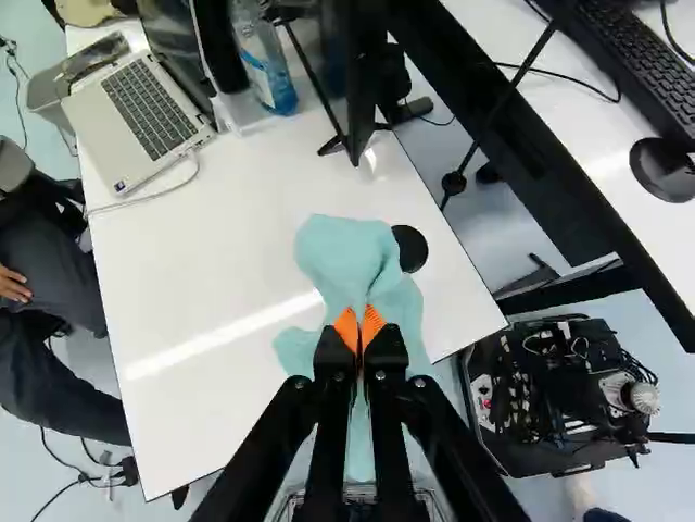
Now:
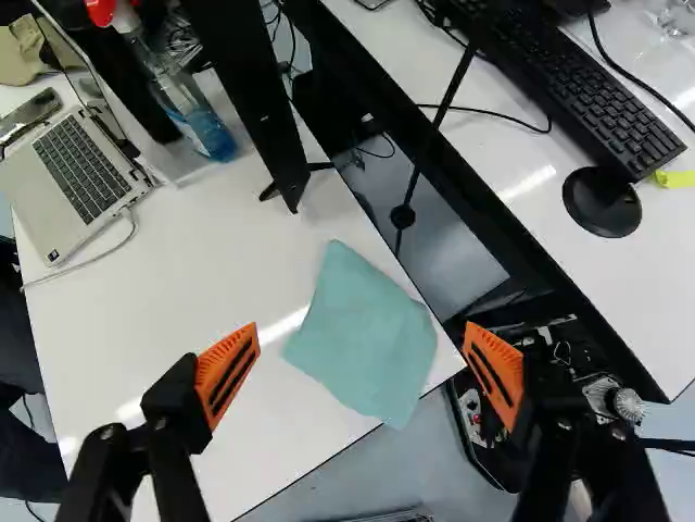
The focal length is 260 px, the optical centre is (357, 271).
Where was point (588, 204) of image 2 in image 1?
[653, 170]
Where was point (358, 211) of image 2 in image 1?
[412, 172]
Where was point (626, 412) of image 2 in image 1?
[641, 405]
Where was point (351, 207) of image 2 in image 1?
[405, 167]
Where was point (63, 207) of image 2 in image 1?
[131, 142]
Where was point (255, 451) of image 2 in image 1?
hidden
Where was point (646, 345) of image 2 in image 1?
out of view
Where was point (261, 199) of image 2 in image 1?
[319, 153]
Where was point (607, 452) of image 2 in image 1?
on the gripper
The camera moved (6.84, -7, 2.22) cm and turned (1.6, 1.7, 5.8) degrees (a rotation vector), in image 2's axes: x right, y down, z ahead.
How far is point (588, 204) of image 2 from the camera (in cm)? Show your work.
In image 1: (653, 170)
Lens distortion: too large to triangulate
Estimated depth ≈ 28.3 cm
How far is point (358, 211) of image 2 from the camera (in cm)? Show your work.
In image 1: (412, 172)
Lens distortion: small
Without the rotation = (412, 172) rotated by (-1.6, -1.7, -5.8) degrees = (394, 176)
Shift in x = 394 − 358 = 36 px
Pixels from centre = 394 − 357 = 37 px
Depth = (focal length × move right − pixels from centre × move ahead) ÷ shift = (260 × 6.84 − 37 × 2.22) ÷ 36 = (1778.4 − 82.14) ÷ 36 = 1696.26 ÷ 36 = 47.1 cm
